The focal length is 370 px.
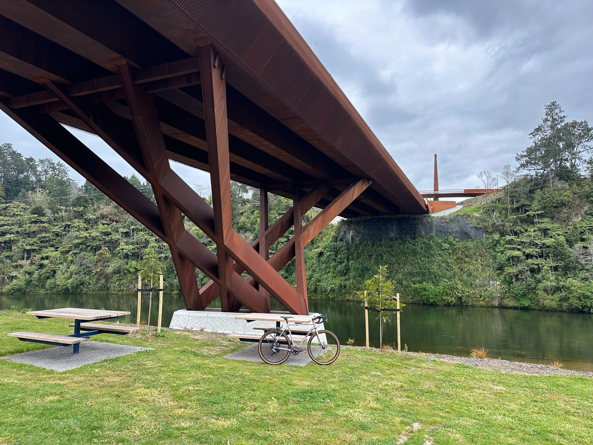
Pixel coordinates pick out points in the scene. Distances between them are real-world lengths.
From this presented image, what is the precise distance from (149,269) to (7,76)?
6212 mm

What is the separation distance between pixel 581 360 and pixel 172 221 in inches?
468

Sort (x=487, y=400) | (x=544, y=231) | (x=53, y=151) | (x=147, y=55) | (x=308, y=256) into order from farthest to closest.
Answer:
(x=308, y=256) → (x=544, y=231) → (x=53, y=151) → (x=147, y=55) → (x=487, y=400)

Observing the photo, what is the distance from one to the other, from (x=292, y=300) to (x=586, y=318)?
1733cm

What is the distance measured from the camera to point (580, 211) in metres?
25.7

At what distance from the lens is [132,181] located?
229 feet

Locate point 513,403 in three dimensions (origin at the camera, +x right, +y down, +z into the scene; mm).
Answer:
(2825, 2361, 4891)

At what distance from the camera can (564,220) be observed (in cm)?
2575

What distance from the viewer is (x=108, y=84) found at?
6.49 meters

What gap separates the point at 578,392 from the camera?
5.74 meters

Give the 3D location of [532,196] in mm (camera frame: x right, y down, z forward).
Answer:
(17722, -1947, 28141)

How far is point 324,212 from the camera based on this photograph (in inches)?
514

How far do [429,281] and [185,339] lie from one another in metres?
22.1

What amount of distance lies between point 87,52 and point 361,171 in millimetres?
9408

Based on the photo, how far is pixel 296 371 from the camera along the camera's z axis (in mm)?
6102

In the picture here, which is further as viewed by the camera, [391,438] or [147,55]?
[147,55]

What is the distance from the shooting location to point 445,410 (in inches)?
176

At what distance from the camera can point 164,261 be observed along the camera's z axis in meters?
40.6

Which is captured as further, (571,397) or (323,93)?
(323,93)

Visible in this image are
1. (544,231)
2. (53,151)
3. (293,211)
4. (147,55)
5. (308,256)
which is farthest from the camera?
(308,256)

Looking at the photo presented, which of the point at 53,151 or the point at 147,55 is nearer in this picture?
the point at 147,55

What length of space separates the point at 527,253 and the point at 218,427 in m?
26.7

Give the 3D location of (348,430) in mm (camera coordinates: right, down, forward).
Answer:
(515, 2043, 3689)
